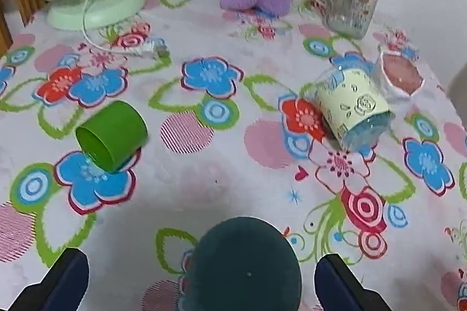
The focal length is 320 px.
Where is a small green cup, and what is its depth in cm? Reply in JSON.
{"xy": [113, 133], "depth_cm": 26.4}
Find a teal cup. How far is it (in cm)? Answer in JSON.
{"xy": [243, 269], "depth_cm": 13.5}
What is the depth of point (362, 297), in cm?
8.3
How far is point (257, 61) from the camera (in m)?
0.404
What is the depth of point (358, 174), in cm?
30.0
